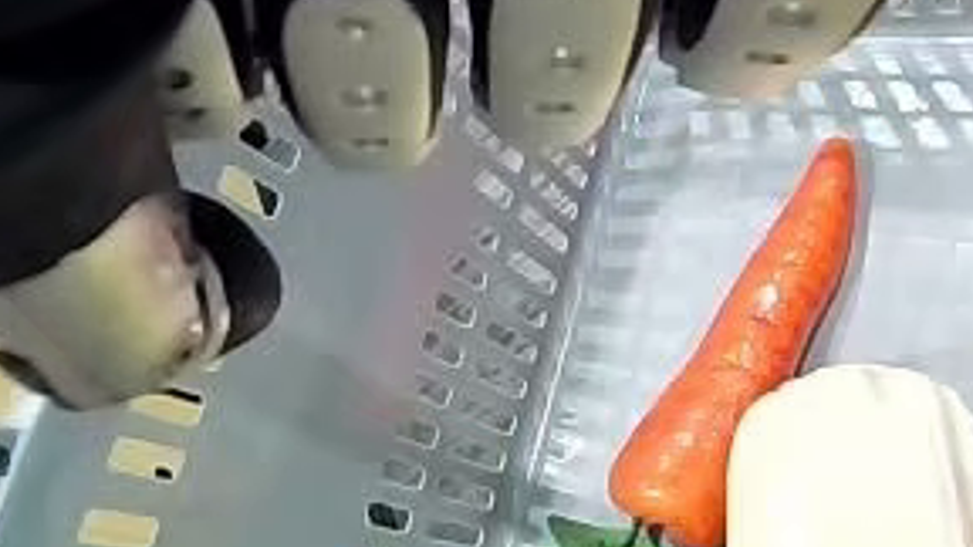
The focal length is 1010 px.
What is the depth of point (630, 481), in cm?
27.7
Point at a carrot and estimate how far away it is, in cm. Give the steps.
Pixel: (670, 467)
Opposite edges: (658, 525), (831, 140)
Size in pixels = sqrt((831 - 658)^2 + (525 - 140)^2) = 422 px
Actual size: about 12.1 cm
Distance = focal length * actual size / size in pixels = 1010 * 12.1 / 422 = 29.0 cm
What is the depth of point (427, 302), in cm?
26.4
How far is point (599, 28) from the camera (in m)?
0.089
